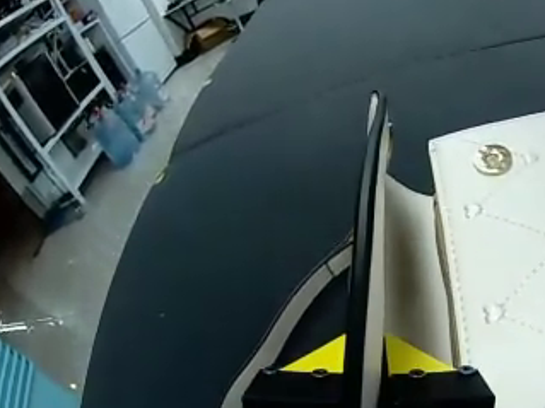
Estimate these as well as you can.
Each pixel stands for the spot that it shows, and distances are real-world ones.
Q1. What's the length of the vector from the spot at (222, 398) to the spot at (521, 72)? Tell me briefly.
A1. approx 14.4 in

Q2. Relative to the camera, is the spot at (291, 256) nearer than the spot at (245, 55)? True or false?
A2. true

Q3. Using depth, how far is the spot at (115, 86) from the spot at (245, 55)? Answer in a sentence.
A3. I'd say 149.8 in.

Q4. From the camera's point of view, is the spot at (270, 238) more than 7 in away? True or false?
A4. true

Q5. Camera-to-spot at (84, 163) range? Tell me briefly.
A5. About 131.8 in from the camera.

